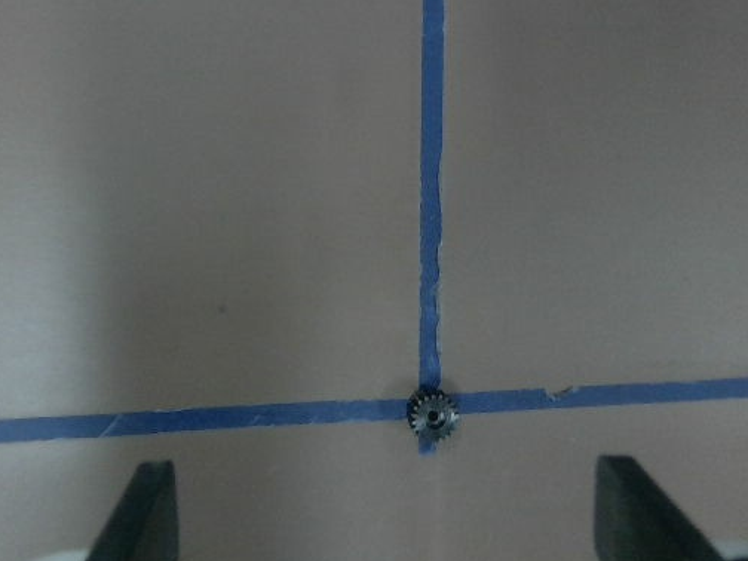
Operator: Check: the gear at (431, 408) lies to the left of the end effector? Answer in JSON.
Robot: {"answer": false}
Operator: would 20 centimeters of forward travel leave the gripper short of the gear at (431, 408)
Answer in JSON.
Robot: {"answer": false}
